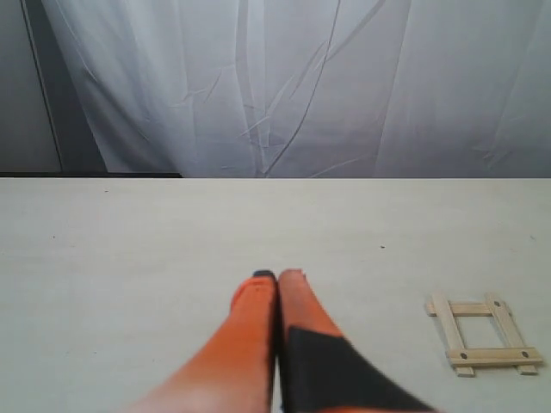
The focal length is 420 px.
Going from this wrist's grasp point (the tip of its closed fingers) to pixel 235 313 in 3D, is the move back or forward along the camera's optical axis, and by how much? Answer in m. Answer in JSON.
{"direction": "back", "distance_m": 0.028}

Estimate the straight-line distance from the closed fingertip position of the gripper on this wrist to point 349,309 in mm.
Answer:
456

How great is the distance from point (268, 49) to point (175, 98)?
21.2 cm

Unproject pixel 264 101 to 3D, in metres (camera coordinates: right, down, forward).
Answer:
(-0.020, -0.174, 0.860)

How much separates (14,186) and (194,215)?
31.1cm

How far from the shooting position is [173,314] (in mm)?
521

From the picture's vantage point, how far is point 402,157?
95.4cm

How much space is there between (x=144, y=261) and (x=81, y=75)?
0.513 meters

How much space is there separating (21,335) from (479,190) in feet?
2.538

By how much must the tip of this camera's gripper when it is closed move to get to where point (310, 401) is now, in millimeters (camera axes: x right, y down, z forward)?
(3, -1, -58)

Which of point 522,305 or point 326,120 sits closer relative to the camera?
point 522,305

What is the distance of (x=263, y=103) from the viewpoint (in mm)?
861

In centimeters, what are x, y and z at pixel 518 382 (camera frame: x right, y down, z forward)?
(27.3, 21.8, 47.8)

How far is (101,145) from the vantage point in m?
1.052

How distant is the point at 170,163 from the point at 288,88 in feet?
1.136

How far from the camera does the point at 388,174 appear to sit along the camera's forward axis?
97.9 centimetres

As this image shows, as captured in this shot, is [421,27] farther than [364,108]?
No

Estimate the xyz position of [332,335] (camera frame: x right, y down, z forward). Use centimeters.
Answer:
(1.1, 2.9, 8.3)

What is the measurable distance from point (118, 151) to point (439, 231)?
2.512 feet

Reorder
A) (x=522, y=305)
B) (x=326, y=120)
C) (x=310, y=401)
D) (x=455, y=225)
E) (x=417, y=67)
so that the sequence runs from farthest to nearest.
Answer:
1. (x=326, y=120)
2. (x=417, y=67)
3. (x=455, y=225)
4. (x=522, y=305)
5. (x=310, y=401)

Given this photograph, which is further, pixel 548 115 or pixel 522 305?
pixel 548 115

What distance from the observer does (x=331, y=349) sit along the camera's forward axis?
3.05 inches

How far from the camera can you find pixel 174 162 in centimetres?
99.1

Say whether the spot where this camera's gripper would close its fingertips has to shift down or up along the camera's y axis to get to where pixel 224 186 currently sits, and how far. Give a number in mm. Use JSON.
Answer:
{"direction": "up", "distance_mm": 34}

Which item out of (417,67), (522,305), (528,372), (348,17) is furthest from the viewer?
(417,67)

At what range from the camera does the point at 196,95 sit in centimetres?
84.7

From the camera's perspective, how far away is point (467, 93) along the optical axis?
0.869m
